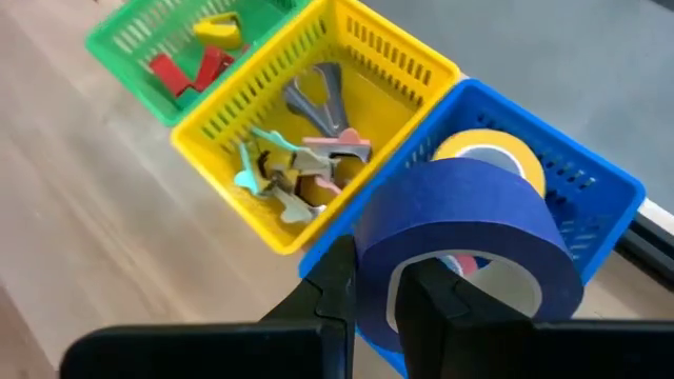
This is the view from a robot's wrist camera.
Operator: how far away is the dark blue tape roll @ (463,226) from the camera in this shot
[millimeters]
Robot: around 69 millimeters
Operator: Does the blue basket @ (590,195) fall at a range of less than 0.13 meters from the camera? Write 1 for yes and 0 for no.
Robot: 0
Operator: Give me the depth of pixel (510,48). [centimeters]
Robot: around 88.4 centimeters
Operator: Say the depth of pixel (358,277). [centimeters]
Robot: around 8.1 centimeters
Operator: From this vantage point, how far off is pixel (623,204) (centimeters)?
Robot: around 16.9 centimeters
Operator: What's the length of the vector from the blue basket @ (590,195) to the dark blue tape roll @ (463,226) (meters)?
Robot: around 0.164 meters
